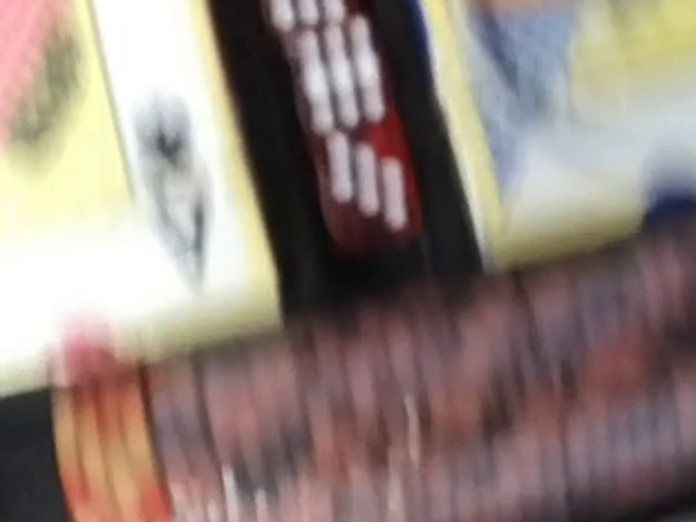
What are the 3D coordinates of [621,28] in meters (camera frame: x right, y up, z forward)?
(0.044, 0.038, 0.178)

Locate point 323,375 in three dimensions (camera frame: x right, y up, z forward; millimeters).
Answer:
(-4, -16, 162)

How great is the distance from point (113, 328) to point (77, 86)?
0.127 feet

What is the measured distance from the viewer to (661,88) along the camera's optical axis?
0.584 feet

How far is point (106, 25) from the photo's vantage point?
0.589ft

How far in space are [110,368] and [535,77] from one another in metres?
0.08

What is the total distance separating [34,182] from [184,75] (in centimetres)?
2.9

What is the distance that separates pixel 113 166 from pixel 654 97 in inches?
3.43

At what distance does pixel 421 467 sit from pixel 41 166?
76 millimetres

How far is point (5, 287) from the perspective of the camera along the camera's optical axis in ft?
0.59

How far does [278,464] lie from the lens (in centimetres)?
16.0

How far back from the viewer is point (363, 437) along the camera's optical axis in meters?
0.16

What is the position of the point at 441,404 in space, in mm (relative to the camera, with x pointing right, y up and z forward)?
(13, -20, 159)

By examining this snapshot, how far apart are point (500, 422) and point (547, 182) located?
0.04 m

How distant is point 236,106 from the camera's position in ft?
0.60

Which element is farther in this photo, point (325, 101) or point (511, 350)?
point (325, 101)

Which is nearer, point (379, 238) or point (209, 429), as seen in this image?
point (209, 429)

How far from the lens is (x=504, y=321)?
163 mm

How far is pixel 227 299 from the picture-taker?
17.9 centimetres

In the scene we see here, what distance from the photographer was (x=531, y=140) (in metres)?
0.18

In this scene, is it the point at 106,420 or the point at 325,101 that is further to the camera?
the point at 325,101
